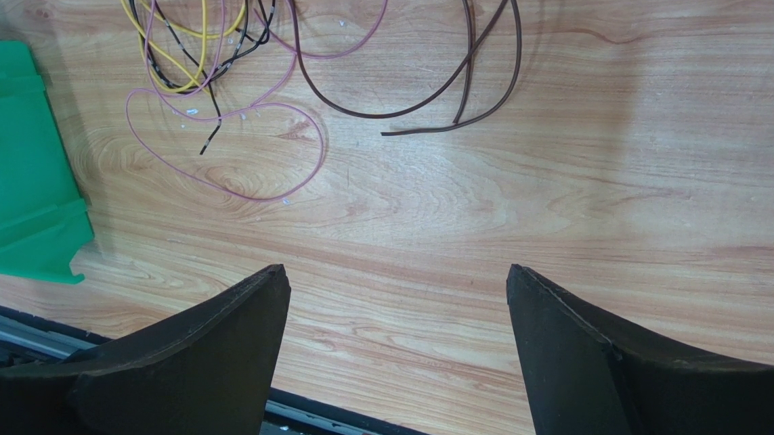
Does the green plastic bin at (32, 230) lie left or right of the jaws?
left
